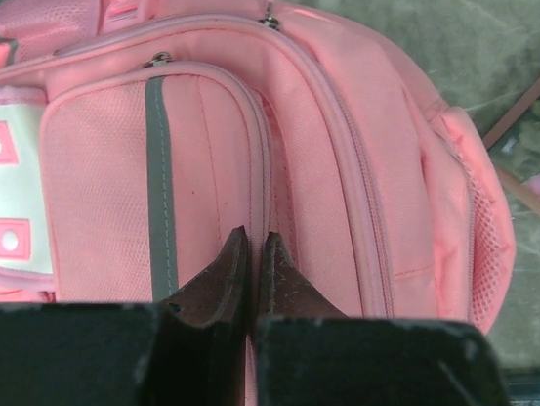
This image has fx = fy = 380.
Query: Nearer to camera: pixel (368, 120), or pixel (20, 201)?
Result: pixel (368, 120)
Query: What's the range from the camera to pixel (445, 73)? Give it in m.
Result: approximately 0.270 m
Query: what is distance of pixel (354, 177) to the camera
Give it in m.
Result: approximately 0.148 m
Query: If you measured straight from pixel (445, 73) to pixel (372, 157) with a ruler, what would you get? Give it in m.
Result: approximately 0.160 m
Query: depth of pixel (369, 113)
Give it in m.
Result: approximately 0.161 m
Query: Give me the range from the camera to pixel (410, 301). Give it in m.
Result: approximately 0.156 m
Query: Could you tell me how far apart pixel (368, 120) and pixel (20, 201) really are? Give it in m.
Result: approximately 0.199 m
